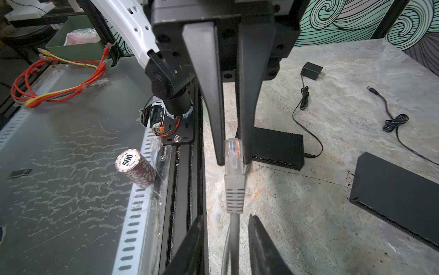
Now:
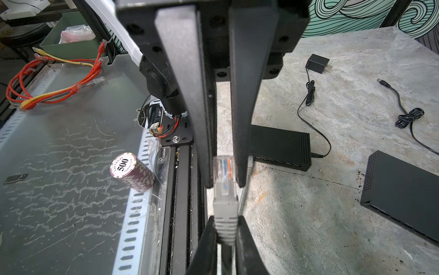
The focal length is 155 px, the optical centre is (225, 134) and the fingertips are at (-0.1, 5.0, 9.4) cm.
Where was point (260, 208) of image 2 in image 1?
[256, 204]
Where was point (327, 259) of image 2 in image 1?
[318, 251]
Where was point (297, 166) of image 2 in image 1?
[291, 165]
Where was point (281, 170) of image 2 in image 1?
[276, 169]
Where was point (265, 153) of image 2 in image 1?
[261, 153]
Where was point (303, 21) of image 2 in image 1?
[295, 33]
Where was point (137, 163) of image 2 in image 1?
[141, 159]
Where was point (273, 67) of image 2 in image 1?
[272, 70]
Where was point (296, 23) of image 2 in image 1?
[290, 34]
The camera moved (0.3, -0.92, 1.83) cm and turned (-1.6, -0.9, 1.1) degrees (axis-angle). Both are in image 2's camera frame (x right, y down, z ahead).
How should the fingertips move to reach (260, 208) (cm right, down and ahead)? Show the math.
Match in image 1: (256, 204)
Lens distortion: small
Without the rotation = (256, 204) rotated by (1.6, 0.9, -1.1) degrees = (259, 198)
Disparity in y = 198 − 208 = -10 px
Pixels from centre = 198 − 134 = 64 px
Depth = (focal length × move down − pixels from centre × move ahead) ÷ disparity = (155 × (-0.92) − 64 × 1.83) ÷ (-10) = (-142.6 − 117.12) ÷ (-10) = -259.72 ÷ (-10) = 26.0 cm
Right of the camera ≈ 5.8 cm
Down from the camera ≈ 11.5 cm
Offset = (right, down, depth) − fingertips = (5.8, 11.5, 26.0) − (-0.1, 5.0, 9.4) = (5.9, 6.5, 16.6) cm
Between the fingers? no
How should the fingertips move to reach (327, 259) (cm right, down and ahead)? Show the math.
Match in image 1: (318, 251)
Lens distortion: small
Without the rotation = (318, 251) rotated by (1.6, 0.9, -1.1) degrees = (322, 244)
Disparity in y = 244 − 259 = -15 px
Pixels from centre = 244 − 134 = 110 px
Depth = (focal length × move down − pixels from centre × move ahead) ÷ disparity = (155 × (-0.92) − 110 × 1.83) ÷ (-15) = (-142.6 − 201.3) ÷ (-15) = -343.9 ÷ (-15) = 22.9 cm
Right of the camera ≈ 15.0 cm
Down from the camera ≈ 17.2 cm
Offset = (right, down, depth) − fingertips = (15.0, 17.2, 22.9) − (-0.1, 5.0, 9.4) = (15.1, 12.2, 13.5) cm
Between the fingers? no
